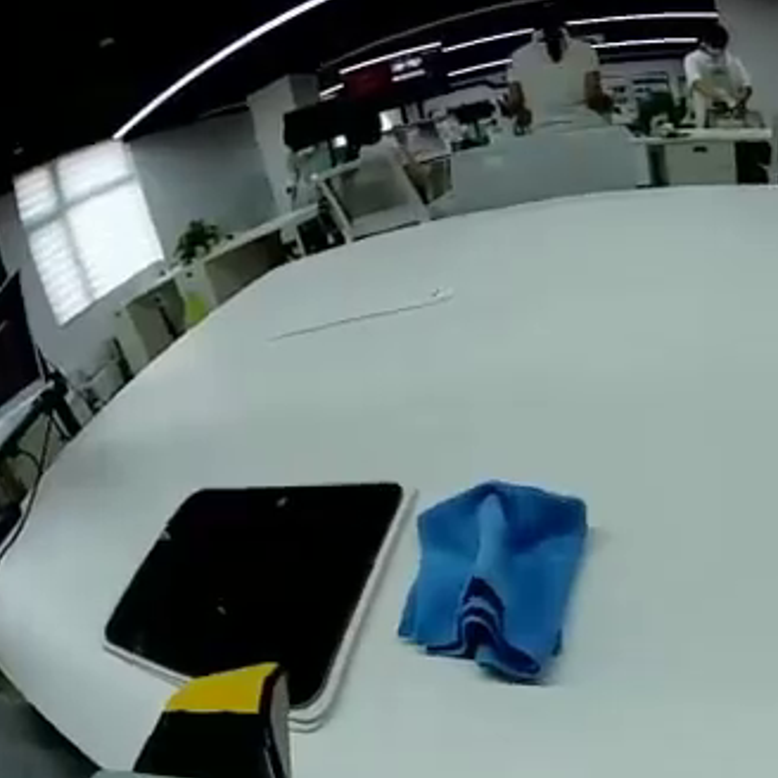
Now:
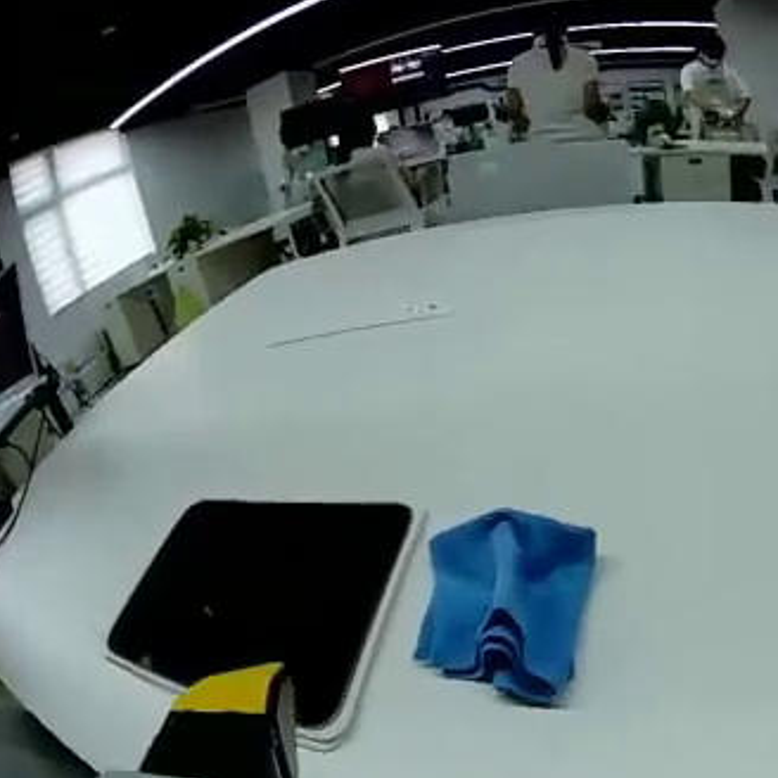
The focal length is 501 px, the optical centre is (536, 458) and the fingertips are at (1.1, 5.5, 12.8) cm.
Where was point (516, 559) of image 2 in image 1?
[502, 531]
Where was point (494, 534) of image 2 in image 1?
[481, 507]
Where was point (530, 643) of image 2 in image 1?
[511, 615]
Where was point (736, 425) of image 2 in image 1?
[736, 397]
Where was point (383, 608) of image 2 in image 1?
[369, 586]
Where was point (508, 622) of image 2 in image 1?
[487, 592]
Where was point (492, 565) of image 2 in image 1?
[476, 536]
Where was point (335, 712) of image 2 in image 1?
[318, 691]
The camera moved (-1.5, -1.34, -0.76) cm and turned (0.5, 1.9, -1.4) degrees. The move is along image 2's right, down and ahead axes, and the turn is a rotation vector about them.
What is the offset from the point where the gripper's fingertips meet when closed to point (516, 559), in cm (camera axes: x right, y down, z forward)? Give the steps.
Match in image 1: (502, 531)
Lens distortion: small
With the camera's turn undone = (502, 531) rotated by (-0.5, -1.9, 1.4) degrees = (483, 535)
Shift in x = 483 - 516 = -33 px
Pixels from centre = 483 - 536 = -53 px
Depth = (focal length * move right - pixels from centre * move ahead) / shift = (501 * (-1.5) - (-53) * (-0.76)) / (-33) = (-751.5 - 40.28) / (-33) = -791.78 / (-33) = 24.0 cm
Right of the camera ~ -0.9 cm
Down from the camera ~ 5.0 cm
Offset = (right, down, depth) - fingertips = (-0.9, 5.0, 24.0) - (1.1, 5.5, 12.8) = (-2.0, -0.5, 11.2) cm
Is that point where the fingertips would close? no
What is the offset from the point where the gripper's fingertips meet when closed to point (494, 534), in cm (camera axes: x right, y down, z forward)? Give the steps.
Match in image 1: (481, 507)
Lens distortion: small
With the camera's turn undone = (481, 507) rotated by (-0.5, -1.9, 1.4) degrees = (463, 510)
Shift in x = 463 - 494 = -31 px
Pixels from centre = 463 - 536 = -73 px
Depth = (focal length * move right - pixels from centre * move ahead) / shift = (501 * (-1.5) - (-73) * (-0.76)) / (-31) = (-751.5 - 55.48) / (-31) = -806.98 / (-31) = 26.0 cm
Right of the camera = (x - centre x) * depth / focal length = (494 - 536) * 26.0 / 501 = -2.2 cm
Down from the camera = (y - centre y) * depth / focal length = (534 - 458) * 26.0 / 501 = 3.9 cm
Offset = (right, down, depth) - fingertips = (-2.2, 3.9, 26.0) - (1.1, 5.5, 12.8) = (-3.3, -1.6, 13.2) cm
Is that point where the fingertips would close? no
